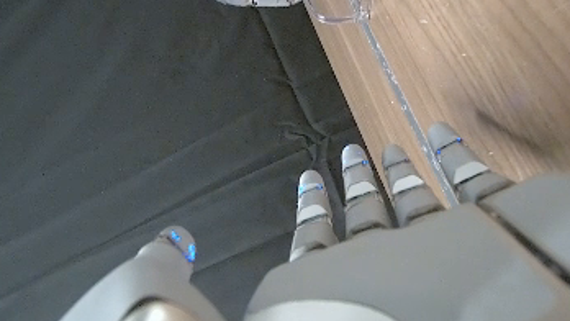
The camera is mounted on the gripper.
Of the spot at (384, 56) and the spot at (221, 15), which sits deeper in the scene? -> spot at (221, 15)
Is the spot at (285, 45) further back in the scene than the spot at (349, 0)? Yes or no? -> Yes.
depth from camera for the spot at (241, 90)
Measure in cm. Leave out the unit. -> 65.8
